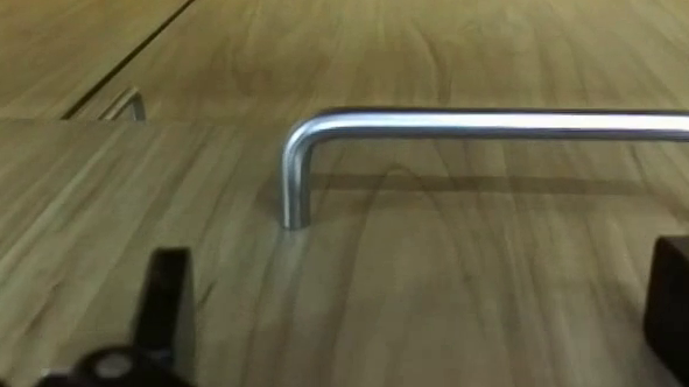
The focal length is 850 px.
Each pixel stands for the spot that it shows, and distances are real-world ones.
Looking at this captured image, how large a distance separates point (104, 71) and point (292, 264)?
16.73 inches

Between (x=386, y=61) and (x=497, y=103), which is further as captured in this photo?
(x=386, y=61)

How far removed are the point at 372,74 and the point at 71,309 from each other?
0.394m

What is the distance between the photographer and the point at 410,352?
16.5cm

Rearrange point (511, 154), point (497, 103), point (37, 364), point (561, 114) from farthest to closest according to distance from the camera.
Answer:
1. point (497, 103)
2. point (511, 154)
3. point (561, 114)
4. point (37, 364)

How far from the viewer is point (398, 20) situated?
2.266 feet

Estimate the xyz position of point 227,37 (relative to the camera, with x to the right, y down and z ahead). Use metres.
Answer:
(-0.091, -0.121, 0.656)

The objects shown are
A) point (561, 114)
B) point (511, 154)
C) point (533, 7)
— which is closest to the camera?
point (561, 114)

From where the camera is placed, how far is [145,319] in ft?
0.416

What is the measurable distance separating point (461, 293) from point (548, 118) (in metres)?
0.045

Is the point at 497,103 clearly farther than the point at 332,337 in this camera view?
Yes

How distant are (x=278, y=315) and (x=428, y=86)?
1.219 feet

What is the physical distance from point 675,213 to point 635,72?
35.7cm

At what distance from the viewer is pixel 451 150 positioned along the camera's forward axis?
25.8cm

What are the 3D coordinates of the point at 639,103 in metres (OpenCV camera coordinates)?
(0.165, -0.051, 0.499)

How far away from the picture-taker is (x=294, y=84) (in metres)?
0.533

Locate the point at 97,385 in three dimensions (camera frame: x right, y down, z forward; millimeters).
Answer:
(-31, 24, 105)

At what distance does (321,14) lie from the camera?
0.724 meters

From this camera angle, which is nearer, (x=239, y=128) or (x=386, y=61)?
(x=239, y=128)

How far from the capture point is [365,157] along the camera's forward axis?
252mm

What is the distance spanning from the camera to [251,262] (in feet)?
0.642

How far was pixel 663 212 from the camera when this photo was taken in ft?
0.723

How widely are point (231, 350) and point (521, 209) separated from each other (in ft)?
0.301
